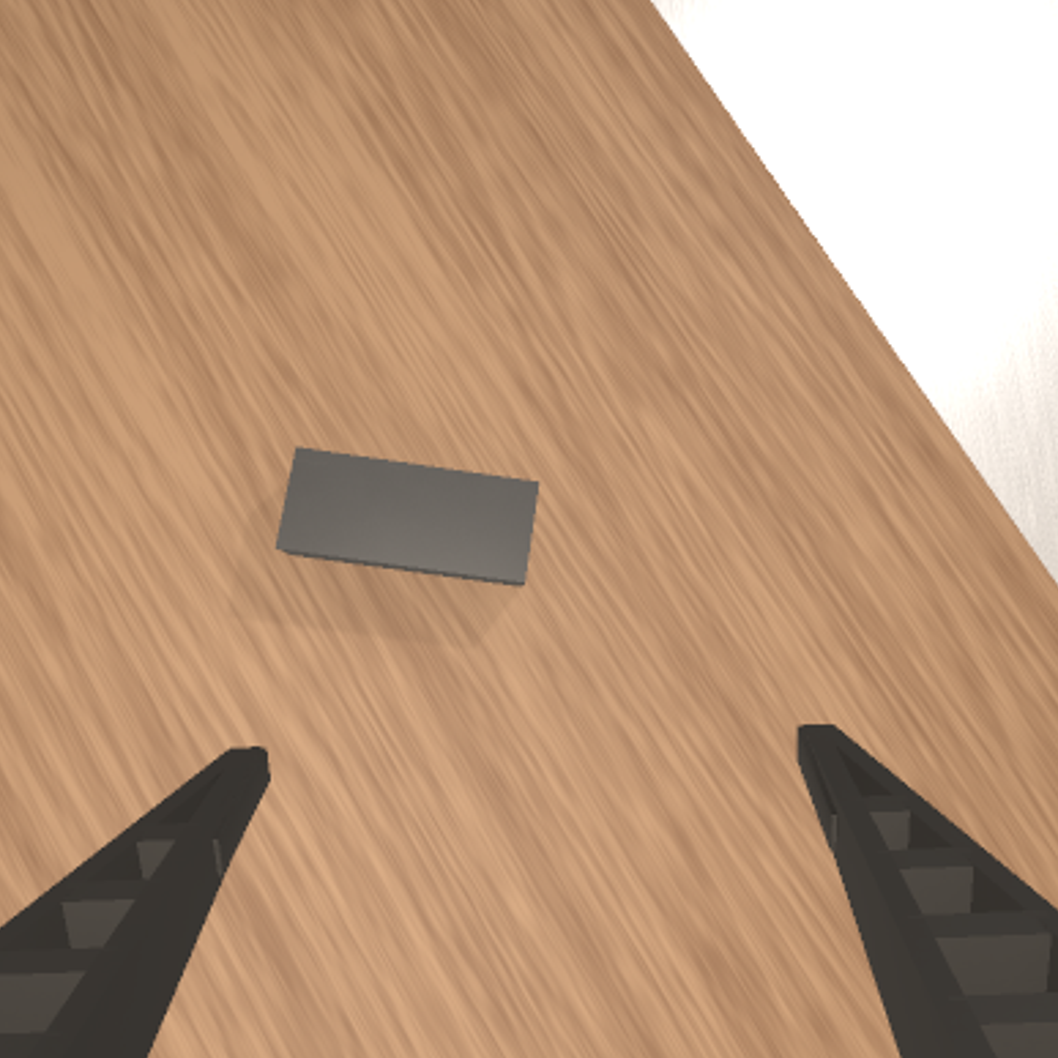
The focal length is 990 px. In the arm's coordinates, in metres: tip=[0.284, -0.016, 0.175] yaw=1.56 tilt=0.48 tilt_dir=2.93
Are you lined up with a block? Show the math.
Block: at (408, 518)
Where the gripper would land: (511, 699)
Offset right in the image ~ -0.027 m
Offset up in the image ~ 0.050 m
Image right, in the arm's axes = (cos(yaw), sin(yaw)) = (cos(1.56), sin(1.56)) = (0.011, 1.000)
Image up, in the arm's axes = (-sin(yaw), cos(yaw)) = (-1.000, 0.011)
Move = offset right * image right + offset up * image up = -0.027 * (0.011, 1.000) + 0.050 * (-1.000, 0.011) = (-0.050, -0.026) m
Target = tip + move = (0.284, -0.016) + (-0.050, -0.026) = (0.234, -0.042) m
Distance to move = sqrt((-0.050)**2 + (-0.026)**2) = 0.056 m
Lined up (within 0.02 m)? 0.056 >= 0.02, so no
